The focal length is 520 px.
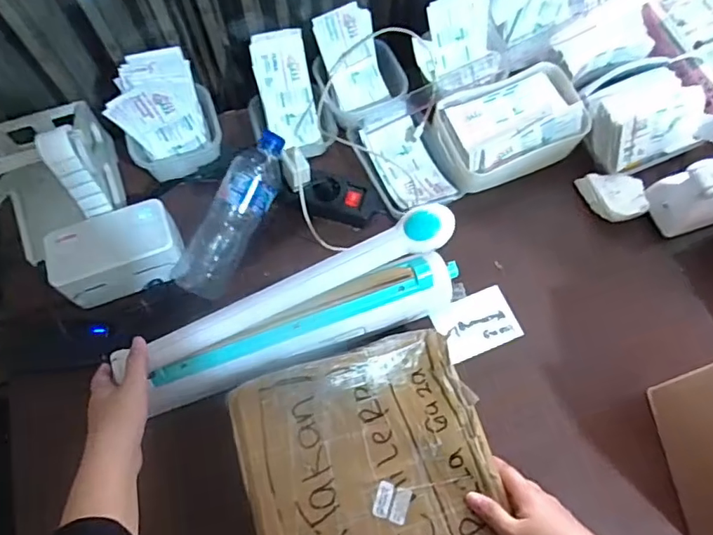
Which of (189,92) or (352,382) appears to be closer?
(352,382)

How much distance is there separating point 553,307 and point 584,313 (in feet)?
0.140

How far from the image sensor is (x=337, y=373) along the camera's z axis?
0.588m

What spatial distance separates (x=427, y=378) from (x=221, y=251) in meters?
0.298

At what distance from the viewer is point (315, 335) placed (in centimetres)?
63.3

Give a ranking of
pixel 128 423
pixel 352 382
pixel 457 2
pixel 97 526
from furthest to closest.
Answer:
pixel 457 2, pixel 352 382, pixel 128 423, pixel 97 526

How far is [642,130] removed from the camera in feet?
2.391

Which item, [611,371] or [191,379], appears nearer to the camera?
[191,379]

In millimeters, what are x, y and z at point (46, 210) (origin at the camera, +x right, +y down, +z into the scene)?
(-429, -79, 718)

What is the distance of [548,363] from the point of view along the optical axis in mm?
694

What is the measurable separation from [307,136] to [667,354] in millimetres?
578

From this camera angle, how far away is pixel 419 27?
755 millimetres

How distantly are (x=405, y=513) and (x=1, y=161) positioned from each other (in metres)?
0.615

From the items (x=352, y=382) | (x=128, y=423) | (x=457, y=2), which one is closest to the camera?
(x=128, y=423)

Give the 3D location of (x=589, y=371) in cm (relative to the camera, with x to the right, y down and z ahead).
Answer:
(30.5, 13.5, 68.8)

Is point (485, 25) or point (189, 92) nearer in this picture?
point (189, 92)

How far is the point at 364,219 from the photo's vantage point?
729 mm

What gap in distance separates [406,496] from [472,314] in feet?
0.846

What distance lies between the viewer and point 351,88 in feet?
2.536

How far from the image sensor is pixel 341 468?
1.788ft

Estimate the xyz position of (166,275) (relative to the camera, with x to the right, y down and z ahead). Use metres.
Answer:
(-0.249, 0.011, 0.682)

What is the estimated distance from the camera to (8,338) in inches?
27.01

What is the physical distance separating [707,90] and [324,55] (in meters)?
0.549
